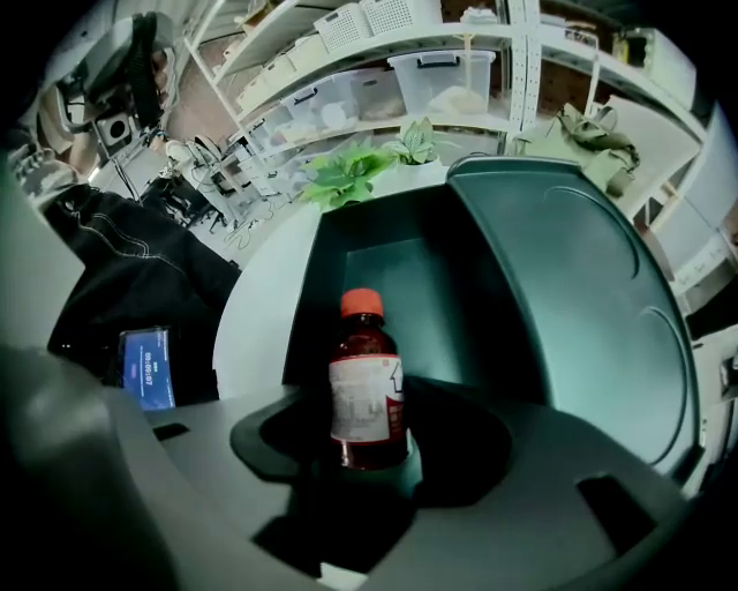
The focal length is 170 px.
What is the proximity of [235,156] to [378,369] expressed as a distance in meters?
2.630

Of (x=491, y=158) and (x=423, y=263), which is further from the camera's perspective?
(x=423, y=263)

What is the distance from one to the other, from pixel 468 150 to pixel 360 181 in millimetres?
1581

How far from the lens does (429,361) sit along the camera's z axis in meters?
0.122

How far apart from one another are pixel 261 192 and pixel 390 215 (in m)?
2.398

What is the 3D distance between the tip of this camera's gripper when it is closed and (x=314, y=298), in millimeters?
61

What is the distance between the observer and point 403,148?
16.2 cm

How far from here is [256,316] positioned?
19.4cm

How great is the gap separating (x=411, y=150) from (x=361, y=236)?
0.376 ft

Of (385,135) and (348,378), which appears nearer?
(348,378)

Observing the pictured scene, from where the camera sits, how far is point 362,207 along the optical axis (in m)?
0.141

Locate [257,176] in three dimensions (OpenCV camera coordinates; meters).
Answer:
(-1.241, -1.295, 1.535)

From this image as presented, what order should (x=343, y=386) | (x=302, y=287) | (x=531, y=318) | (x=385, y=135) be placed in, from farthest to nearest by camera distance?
1. (x=385, y=135)
2. (x=302, y=287)
3. (x=343, y=386)
4. (x=531, y=318)

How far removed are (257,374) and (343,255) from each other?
0.515ft

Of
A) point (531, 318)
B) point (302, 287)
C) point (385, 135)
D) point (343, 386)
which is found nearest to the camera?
point (531, 318)

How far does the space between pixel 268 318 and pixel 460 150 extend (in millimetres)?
1700

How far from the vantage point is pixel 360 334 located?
0.097m

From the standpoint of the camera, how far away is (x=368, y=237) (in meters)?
0.173

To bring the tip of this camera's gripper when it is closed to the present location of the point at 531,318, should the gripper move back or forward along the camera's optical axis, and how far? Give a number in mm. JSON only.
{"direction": "back", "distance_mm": 46}

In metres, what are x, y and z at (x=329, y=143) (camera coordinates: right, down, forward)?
(-0.304, -1.133, 1.077)

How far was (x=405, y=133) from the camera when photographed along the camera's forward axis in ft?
0.520

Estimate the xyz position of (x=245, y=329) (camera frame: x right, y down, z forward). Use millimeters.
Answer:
(-157, 47, 191)

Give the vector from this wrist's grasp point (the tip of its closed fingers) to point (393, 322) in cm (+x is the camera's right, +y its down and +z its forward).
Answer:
(2.8, -2.7, 3.7)

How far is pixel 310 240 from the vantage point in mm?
231

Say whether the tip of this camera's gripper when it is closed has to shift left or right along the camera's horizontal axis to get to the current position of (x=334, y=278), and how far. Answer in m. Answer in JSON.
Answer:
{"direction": "left", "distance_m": 0.024}

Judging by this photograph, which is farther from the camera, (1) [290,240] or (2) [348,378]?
(1) [290,240]

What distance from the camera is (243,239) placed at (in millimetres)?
1646
